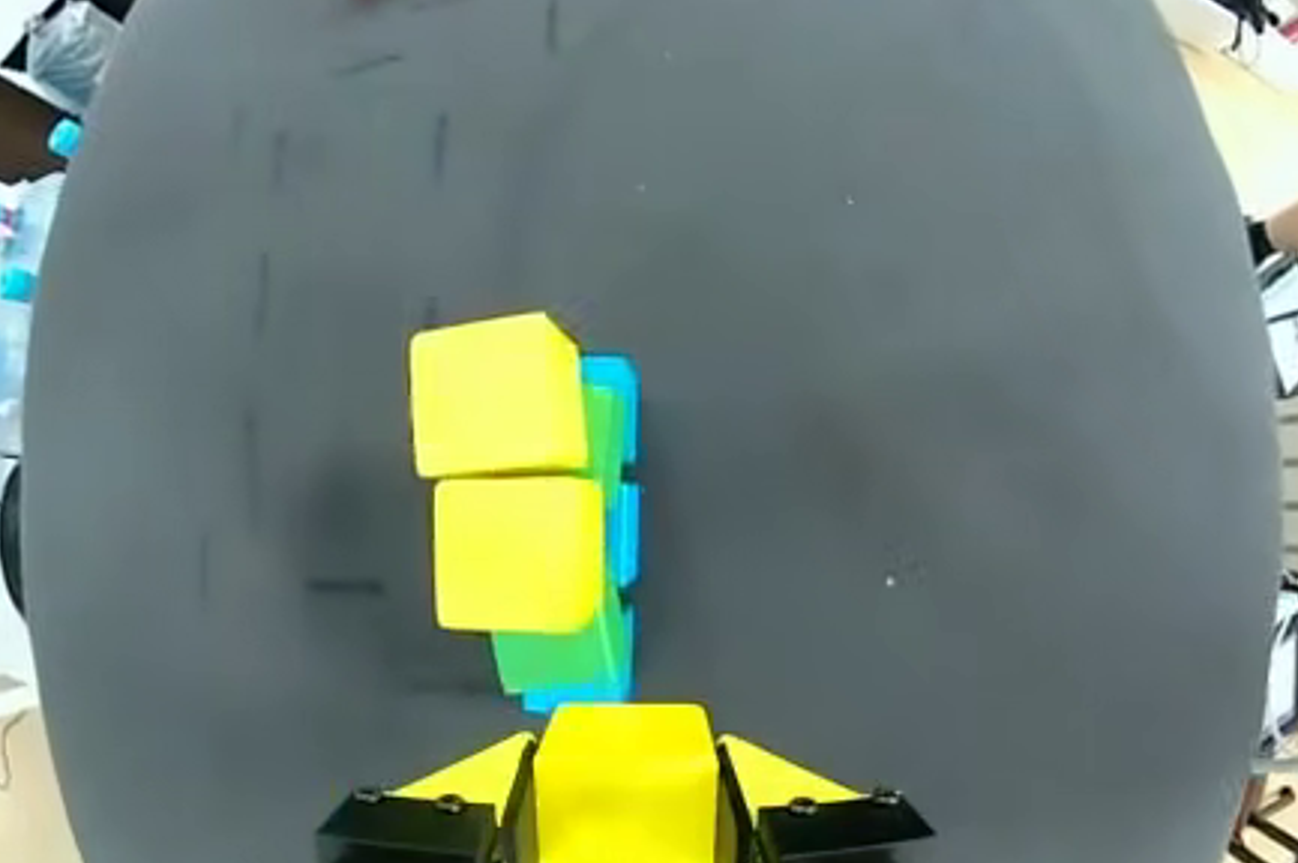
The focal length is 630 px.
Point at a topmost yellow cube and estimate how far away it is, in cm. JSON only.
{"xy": [490, 385], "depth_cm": 12.4}
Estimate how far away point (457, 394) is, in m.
0.125
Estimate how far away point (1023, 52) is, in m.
0.190
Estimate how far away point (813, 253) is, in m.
0.202
